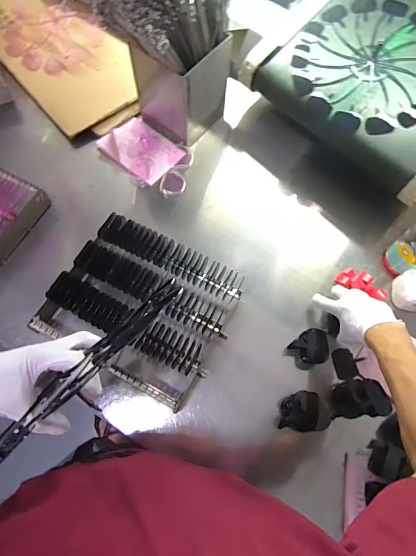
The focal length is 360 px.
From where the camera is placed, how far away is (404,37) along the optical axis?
77.9 cm

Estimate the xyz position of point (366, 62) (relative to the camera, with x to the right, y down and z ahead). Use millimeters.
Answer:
(343, -465, 784)

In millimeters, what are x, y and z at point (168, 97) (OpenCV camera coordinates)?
(-94, -431, 867)

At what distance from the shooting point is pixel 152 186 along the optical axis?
84.4 centimetres

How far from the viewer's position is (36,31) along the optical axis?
0.97 m

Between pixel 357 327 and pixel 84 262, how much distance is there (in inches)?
19.17

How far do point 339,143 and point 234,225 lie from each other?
0.945 ft

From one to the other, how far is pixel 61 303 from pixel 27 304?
0.611 feet

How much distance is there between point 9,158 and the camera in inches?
39.41

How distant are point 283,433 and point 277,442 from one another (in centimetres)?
2.8

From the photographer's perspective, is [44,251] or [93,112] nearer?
[44,251]

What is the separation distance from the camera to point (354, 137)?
2.500ft

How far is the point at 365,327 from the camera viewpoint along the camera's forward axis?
1.906ft

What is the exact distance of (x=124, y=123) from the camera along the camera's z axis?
88.4 centimetres

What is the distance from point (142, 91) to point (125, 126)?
0.09 metres

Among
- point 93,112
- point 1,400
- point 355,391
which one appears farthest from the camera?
point 93,112

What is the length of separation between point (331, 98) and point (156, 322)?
1.961 ft

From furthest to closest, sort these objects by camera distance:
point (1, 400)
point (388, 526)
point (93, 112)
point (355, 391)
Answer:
1. point (93, 112)
2. point (355, 391)
3. point (1, 400)
4. point (388, 526)

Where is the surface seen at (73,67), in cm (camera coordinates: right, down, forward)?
(-34.2, -53.4, 92.4)

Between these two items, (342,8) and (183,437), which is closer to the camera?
(183,437)

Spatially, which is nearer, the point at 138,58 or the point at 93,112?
the point at 138,58

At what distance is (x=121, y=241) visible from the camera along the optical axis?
27.30 inches

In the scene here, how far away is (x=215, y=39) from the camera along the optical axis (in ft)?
2.34
